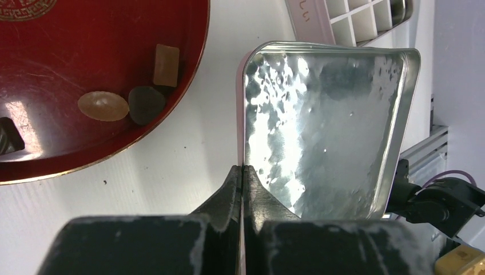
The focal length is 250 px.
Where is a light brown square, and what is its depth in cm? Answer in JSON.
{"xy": [166, 65], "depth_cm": 22.7}
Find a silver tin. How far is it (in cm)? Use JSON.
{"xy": [326, 126], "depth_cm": 18.7}
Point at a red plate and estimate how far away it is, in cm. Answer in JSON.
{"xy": [86, 51], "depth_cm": 20.6}
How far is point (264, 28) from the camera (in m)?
0.298
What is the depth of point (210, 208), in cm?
8.3
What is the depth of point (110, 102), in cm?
20.6
